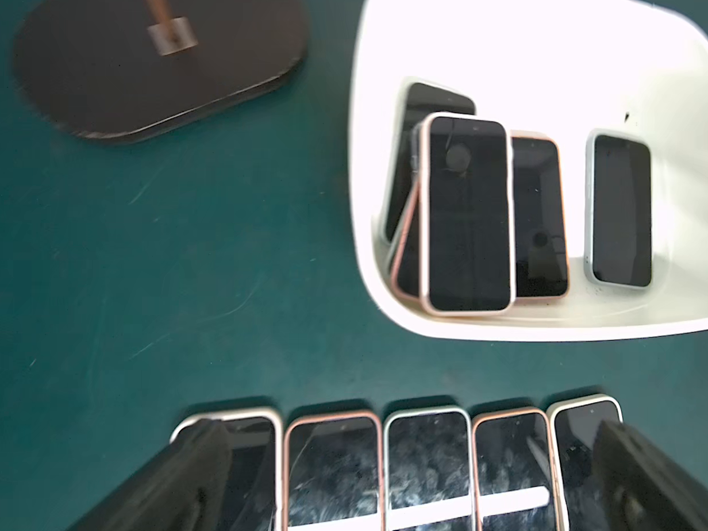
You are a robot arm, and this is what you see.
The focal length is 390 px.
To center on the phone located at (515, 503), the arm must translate right.
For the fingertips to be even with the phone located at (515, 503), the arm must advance 12.9cm.
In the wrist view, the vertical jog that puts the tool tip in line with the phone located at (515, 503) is 25.4cm down.
